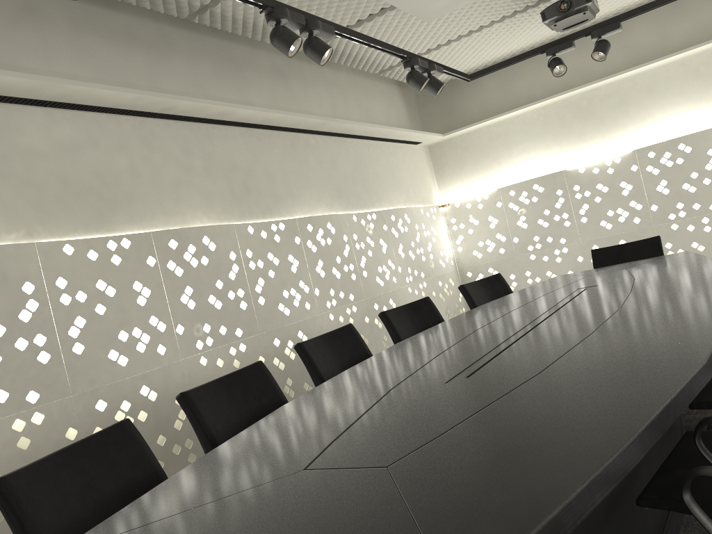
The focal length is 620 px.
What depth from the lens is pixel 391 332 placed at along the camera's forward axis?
3.02 m

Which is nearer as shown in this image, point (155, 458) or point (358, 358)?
point (155, 458)

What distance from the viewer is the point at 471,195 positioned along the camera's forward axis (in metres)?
6.04

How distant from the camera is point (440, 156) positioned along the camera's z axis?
20.2 feet

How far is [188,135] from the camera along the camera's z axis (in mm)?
3479

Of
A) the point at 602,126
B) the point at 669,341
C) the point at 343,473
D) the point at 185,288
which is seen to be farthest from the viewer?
the point at 602,126

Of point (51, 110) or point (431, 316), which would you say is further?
point (431, 316)

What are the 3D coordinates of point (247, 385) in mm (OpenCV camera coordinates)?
(-367, 400, 2078)

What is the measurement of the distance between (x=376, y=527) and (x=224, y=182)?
121 inches

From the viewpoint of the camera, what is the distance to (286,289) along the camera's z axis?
3.81m

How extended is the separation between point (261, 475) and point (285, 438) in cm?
24

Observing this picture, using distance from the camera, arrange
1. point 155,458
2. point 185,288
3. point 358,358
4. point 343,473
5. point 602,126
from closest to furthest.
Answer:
1. point 343,473
2. point 155,458
3. point 358,358
4. point 185,288
5. point 602,126

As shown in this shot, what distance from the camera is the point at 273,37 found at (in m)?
2.43

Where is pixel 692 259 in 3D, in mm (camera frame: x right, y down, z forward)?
(1628, -39, 2980)

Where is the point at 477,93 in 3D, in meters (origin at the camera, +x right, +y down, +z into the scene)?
(1.16, -1.66, 5.89)

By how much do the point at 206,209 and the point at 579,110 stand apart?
3.58 metres

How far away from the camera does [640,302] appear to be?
2.08 m

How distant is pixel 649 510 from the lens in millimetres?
1660

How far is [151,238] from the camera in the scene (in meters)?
3.04

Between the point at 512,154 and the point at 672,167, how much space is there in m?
1.38

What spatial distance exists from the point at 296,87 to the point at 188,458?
8.86 ft

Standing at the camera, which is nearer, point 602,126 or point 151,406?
point 151,406

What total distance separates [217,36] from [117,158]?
49.4 inches
